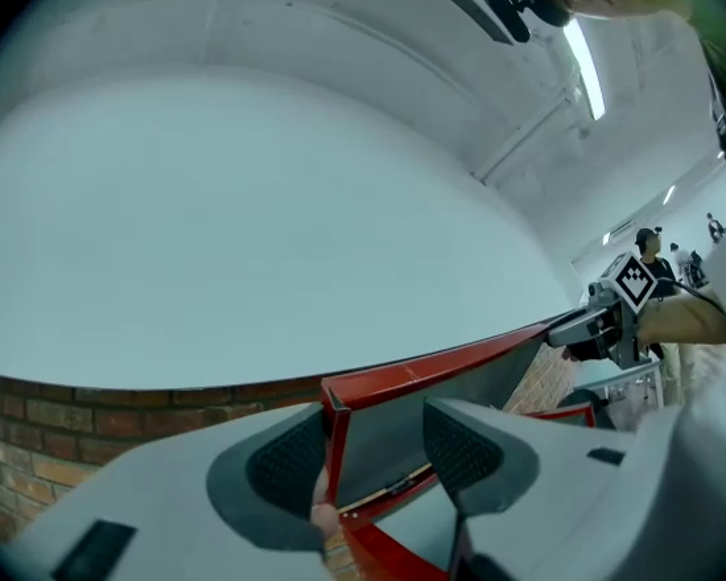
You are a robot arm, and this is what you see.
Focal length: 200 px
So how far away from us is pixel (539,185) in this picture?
83.3 in.
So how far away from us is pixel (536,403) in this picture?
28.6 in.
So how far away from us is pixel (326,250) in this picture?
15.5 in.
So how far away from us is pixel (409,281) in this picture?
18.1 in.
